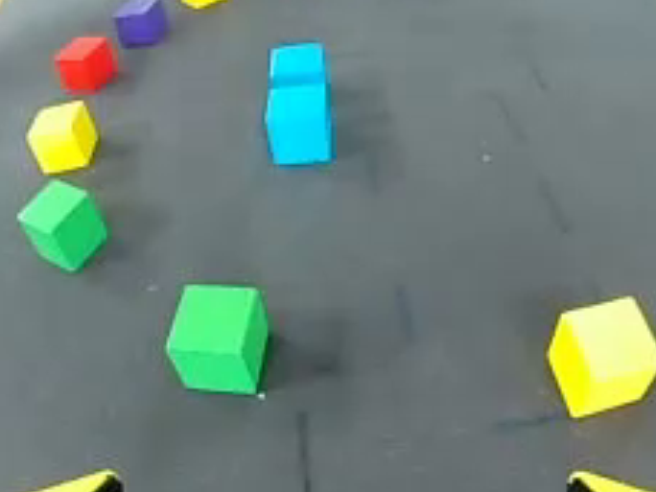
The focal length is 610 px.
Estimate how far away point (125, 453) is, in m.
0.218
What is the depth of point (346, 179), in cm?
30.8
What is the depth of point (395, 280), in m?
0.264
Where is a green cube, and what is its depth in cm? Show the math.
Position in the image: (217, 335)
Endpoints: (213, 388), (222, 285)
Size in pixels = √((222 − 213)² + (388 − 285)²) = 103 px
Actual size ≈ 3.9 cm
Distance from the camera = focal length × actual size / size in pixels = 610 × 3.9 / 103 = 23.1 cm
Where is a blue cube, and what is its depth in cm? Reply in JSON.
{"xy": [300, 133], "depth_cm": 30.6}
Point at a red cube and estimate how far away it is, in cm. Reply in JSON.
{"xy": [90, 67], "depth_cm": 38.0}
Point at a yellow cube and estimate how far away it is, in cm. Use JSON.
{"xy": [599, 355], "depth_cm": 19.9}
